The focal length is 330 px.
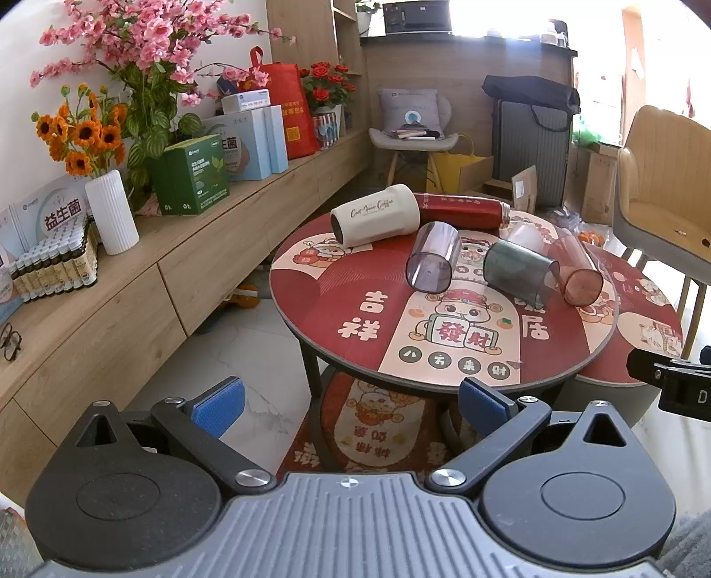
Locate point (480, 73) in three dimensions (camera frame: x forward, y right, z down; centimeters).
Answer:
(154.1, 77.9, -136.7)

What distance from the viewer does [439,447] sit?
0.681 meters

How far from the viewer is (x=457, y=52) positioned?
1.513 meters

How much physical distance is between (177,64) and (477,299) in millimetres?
726

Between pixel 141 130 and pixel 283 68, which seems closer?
pixel 141 130

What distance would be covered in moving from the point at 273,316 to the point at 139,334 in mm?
572

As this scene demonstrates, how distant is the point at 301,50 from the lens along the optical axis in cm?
137.1

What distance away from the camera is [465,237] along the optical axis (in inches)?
22.30

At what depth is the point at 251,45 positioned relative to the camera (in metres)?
1.165

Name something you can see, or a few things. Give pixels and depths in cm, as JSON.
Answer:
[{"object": "round table", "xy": [573, 365], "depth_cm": 30.3}, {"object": "wooden sideboard", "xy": [133, 285], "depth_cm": 58.4}]

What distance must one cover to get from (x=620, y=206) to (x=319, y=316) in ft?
2.741

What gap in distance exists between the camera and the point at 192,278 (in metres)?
0.758

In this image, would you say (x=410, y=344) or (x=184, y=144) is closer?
(x=410, y=344)

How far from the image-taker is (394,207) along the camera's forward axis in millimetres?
524

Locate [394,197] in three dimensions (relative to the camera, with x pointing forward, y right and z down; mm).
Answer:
(527, 73, -170)

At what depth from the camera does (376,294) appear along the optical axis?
17.32 inches

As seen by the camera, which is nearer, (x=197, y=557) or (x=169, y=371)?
(x=197, y=557)

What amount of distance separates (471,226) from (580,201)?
164.4 cm
